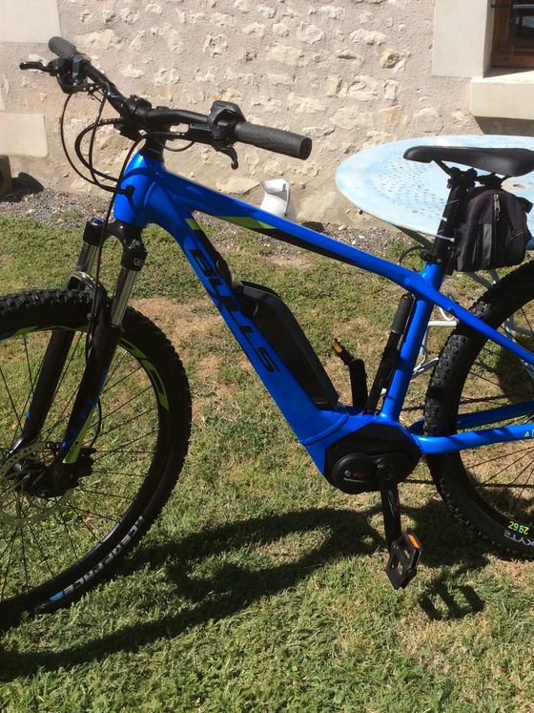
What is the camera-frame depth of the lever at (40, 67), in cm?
161.3
